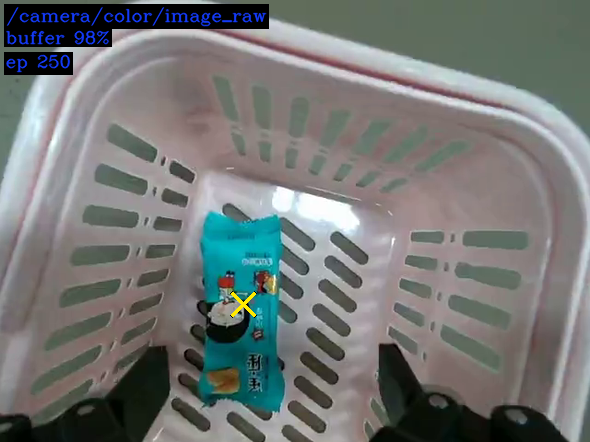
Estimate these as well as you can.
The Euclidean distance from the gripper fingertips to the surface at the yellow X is 7.7 cm.
